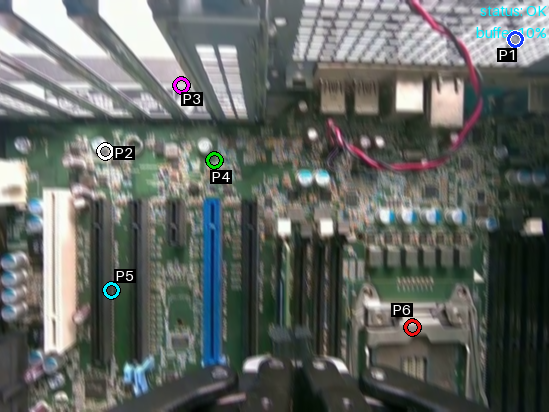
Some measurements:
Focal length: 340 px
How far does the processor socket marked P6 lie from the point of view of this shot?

Depth: 0.191 m.

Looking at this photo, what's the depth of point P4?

I'd say 0.193 m.

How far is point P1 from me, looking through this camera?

Close to 0.133 m.

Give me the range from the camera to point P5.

Looks like 0.191 m.

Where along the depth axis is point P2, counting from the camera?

The camera is 0.190 m from point P2.

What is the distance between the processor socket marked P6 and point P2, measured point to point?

About 0.200 m apart.

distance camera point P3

Estimated at 0.138 m.

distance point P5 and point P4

Roughly 0.094 m.

